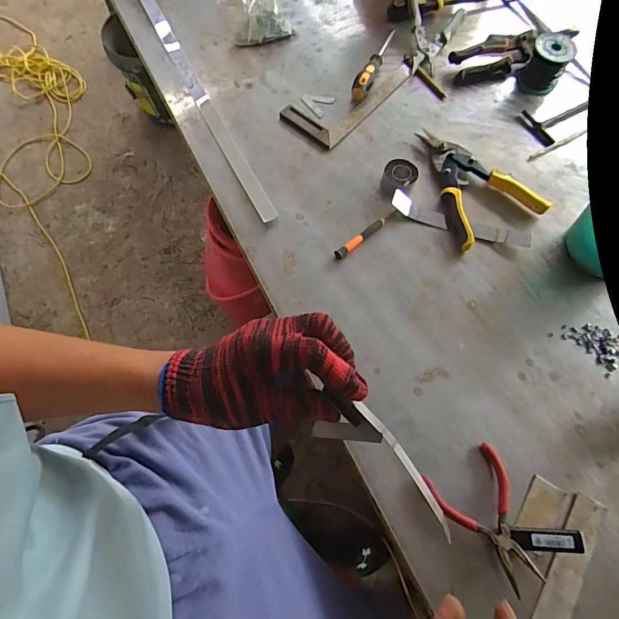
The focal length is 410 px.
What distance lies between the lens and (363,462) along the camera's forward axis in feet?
1.668

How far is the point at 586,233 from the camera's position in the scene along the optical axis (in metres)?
0.574

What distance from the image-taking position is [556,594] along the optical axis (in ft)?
1.523

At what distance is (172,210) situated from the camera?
1.530m

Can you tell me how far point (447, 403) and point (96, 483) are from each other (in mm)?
412

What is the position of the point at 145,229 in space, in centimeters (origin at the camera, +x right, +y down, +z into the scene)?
(-60.0, -29.2, 150.4)

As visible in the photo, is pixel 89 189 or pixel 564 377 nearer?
pixel 564 377

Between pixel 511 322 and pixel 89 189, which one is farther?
pixel 89 189

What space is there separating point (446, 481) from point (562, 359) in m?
0.236

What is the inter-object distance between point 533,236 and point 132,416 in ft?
2.034

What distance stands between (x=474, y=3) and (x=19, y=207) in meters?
1.585

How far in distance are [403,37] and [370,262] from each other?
483 millimetres

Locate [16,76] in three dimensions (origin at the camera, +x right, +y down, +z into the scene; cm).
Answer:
(-121.6, -96.9, 170.2)

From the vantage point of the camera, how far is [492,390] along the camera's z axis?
1.795 feet

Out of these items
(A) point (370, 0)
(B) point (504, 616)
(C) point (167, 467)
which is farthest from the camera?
(A) point (370, 0)

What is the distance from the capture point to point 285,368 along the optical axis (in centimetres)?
29.5

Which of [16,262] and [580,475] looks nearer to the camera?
[580,475]

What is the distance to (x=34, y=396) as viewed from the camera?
31.3 centimetres

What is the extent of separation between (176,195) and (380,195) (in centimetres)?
112.6

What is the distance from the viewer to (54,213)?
1516 millimetres

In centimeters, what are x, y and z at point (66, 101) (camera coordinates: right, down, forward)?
(-101.1, -86.5, 170.6)

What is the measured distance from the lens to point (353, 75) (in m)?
0.740

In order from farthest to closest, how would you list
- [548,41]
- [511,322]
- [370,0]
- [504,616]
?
[370,0], [548,41], [511,322], [504,616]
